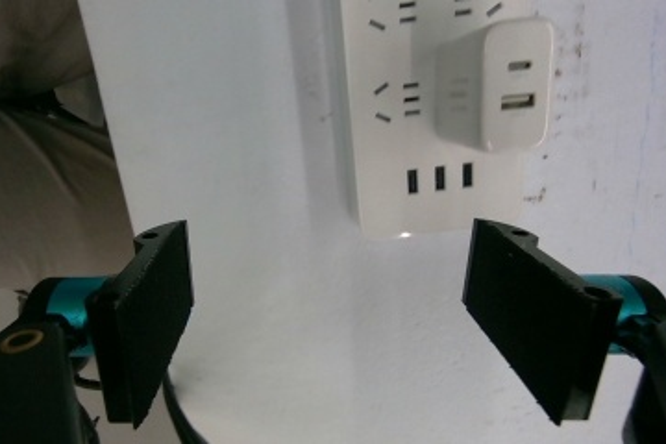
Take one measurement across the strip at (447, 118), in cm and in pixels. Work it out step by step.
Actual size ≈ 8.3 cm
Edges: (350, 118), (548, 118)
Size in the image = 548 − 350 = 198 px
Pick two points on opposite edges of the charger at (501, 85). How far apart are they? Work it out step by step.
Actual size ≈ 4.7 cm
Edges: (439, 85), (550, 85)
Size in the image = 550 − 439 = 111 px
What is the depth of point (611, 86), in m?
0.22
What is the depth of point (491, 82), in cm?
14.5
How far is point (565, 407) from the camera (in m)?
0.07
